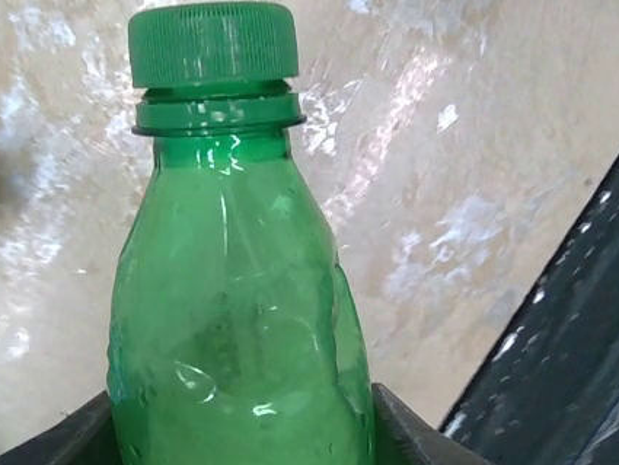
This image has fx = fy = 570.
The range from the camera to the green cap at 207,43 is 4 in.
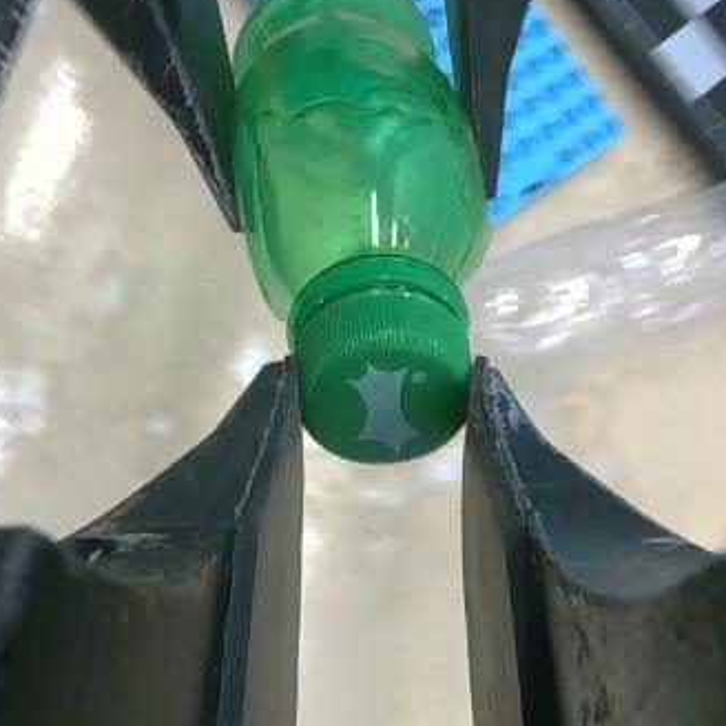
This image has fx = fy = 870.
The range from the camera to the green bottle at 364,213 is 6 in.
